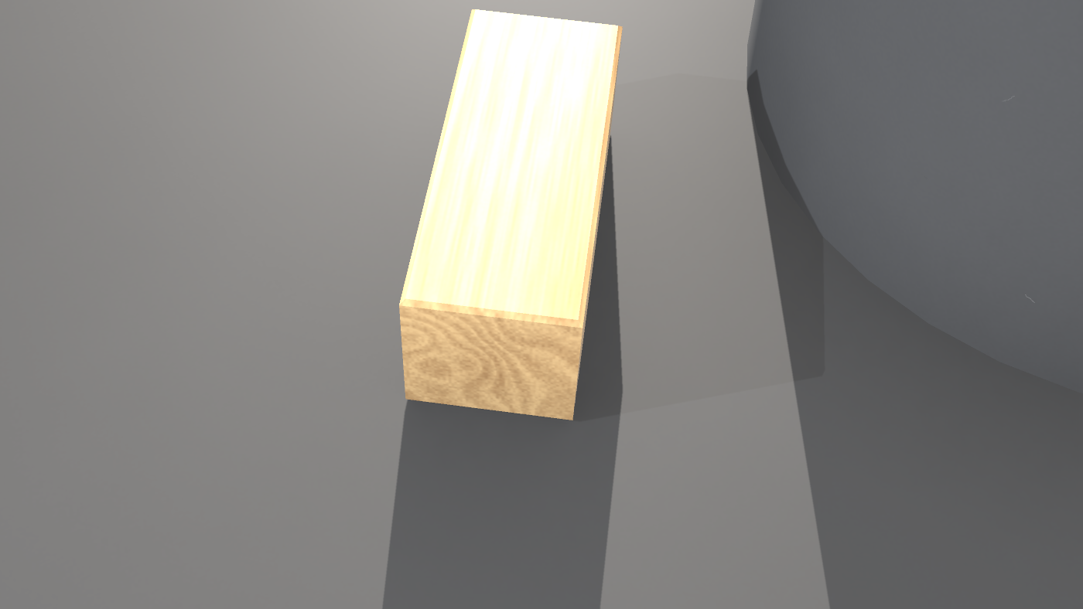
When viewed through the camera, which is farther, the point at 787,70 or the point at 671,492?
the point at 787,70

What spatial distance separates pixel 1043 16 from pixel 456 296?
0.097m

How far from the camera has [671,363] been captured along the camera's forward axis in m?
0.239

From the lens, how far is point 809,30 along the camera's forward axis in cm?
24.1

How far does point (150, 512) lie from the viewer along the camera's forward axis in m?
0.216

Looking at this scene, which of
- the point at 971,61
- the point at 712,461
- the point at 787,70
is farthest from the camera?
the point at 787,70

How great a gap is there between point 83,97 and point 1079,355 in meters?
0.202

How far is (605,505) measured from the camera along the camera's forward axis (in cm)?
22.0

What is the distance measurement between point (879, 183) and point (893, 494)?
0.182ft

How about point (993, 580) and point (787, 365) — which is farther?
point (787, 365)

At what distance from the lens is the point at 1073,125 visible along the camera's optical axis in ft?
0.655

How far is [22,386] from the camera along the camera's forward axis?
23.0 cm

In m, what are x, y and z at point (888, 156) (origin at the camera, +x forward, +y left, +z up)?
(0.232, -0.061, 0.026)

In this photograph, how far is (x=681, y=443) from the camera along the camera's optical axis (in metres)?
0.229

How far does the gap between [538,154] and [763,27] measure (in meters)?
0.066

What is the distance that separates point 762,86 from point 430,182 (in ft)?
0.268

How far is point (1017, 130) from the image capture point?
0.677 ft

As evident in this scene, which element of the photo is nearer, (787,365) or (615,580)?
(615,580)

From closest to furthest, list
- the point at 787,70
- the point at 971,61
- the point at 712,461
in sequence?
the point at 971,61, the point at 712,461, the point at 787,70

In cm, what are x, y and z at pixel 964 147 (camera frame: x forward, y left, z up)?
(21.6, -6.9, 2.6)

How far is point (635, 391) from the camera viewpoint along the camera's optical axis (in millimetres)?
235

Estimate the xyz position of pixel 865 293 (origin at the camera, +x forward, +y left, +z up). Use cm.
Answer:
(25.2, -6.2, 0.2)

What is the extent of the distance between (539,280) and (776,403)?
52 mm
